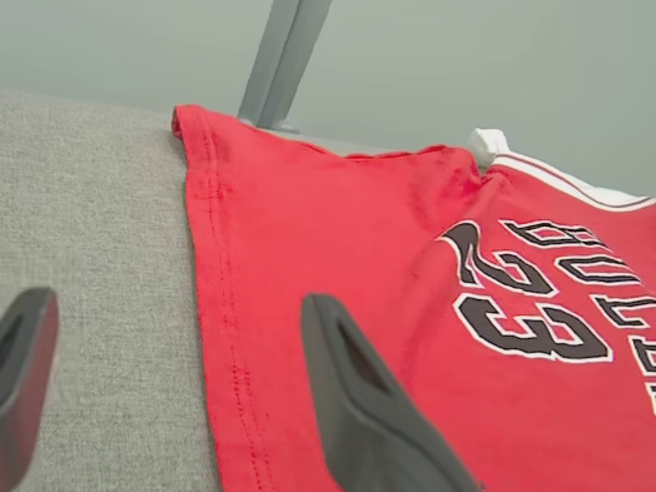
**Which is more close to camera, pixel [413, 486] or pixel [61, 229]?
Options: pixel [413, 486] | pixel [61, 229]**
pixel [413, 486]

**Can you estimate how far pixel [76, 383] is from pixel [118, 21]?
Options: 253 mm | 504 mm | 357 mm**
504 mm

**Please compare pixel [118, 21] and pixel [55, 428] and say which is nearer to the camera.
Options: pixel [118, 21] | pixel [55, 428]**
pixel [55, 428]

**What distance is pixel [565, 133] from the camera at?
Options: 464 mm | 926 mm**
926 mm

